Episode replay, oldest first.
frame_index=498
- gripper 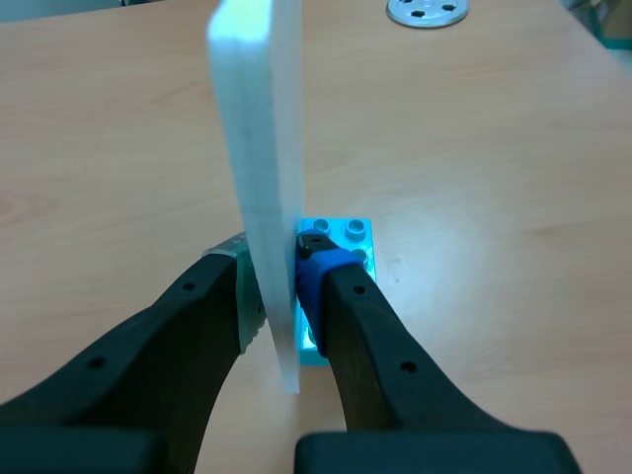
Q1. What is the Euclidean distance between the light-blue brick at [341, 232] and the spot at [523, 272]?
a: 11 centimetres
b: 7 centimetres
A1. a

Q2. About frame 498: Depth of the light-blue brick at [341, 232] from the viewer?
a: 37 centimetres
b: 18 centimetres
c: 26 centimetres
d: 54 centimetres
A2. b

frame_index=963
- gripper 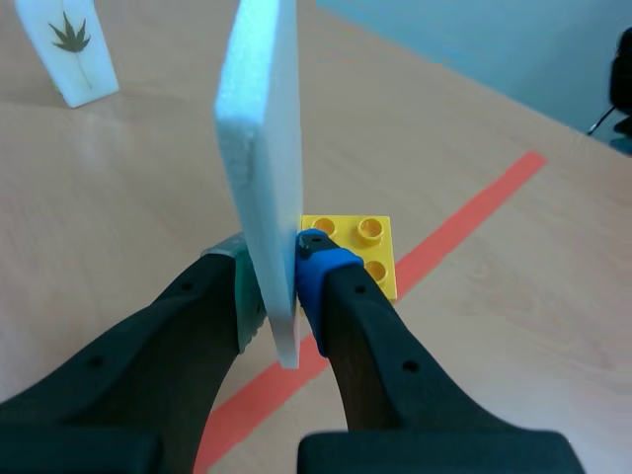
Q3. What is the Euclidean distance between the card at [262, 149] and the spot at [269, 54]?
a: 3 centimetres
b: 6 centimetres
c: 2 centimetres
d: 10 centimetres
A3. c

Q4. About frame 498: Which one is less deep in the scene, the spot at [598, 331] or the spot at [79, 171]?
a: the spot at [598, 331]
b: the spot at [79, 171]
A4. a

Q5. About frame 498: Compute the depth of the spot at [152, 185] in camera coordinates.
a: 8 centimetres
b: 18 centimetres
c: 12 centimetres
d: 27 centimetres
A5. d

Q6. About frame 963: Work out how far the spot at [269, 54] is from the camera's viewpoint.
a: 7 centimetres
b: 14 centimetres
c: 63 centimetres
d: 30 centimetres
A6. a

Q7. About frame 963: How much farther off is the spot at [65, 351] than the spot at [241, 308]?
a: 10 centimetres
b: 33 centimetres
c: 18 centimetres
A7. a

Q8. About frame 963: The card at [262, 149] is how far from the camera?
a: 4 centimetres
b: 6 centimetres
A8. b

